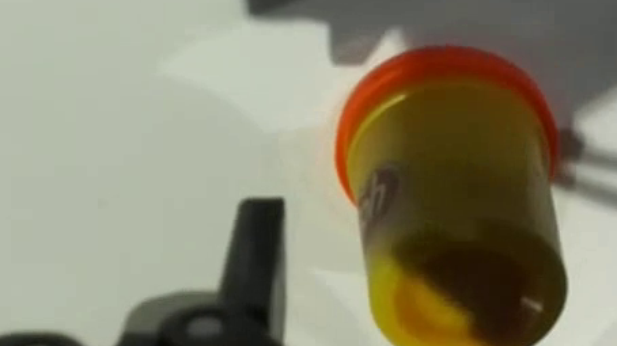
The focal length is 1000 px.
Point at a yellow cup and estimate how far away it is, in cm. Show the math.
Location: (460, 194)
Endpoints: (358, 214), (552, 200)
Span in pixels = sqrt((552 - 358)^2 + (214 - 200)^2) = 195 px
Actual span: about 3.7 cm
Depth = focal length * actual span / span in pixels = 1000 * 3.7 / 195 = 19.0 cm
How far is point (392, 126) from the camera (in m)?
0.206
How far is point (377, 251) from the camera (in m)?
0.181
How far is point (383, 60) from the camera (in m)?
0.225
